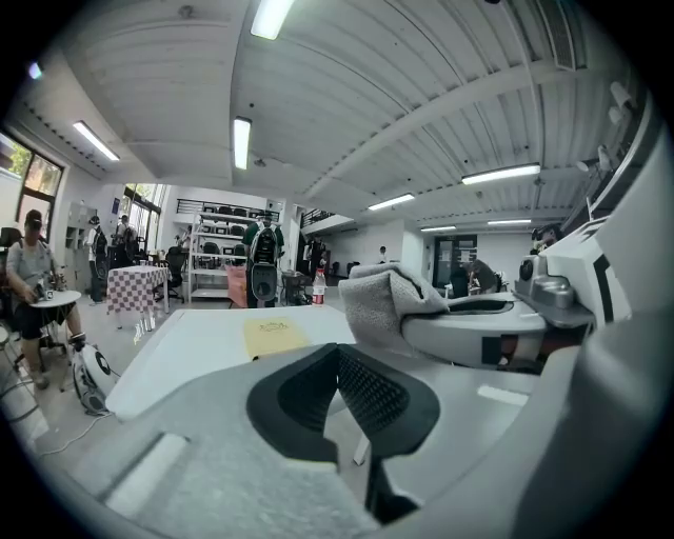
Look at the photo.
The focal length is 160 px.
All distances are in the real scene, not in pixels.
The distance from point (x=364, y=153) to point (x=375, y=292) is 2.90 m.
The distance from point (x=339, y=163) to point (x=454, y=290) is 3.28 m.
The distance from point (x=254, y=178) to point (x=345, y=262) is 4.63 m.
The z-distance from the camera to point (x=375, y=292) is 0.13 m.
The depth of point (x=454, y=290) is 2.60 m.
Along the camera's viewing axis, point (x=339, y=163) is 2.77 m out.
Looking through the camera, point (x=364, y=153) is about 2.28 m away.
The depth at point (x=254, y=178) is 3.34 m.
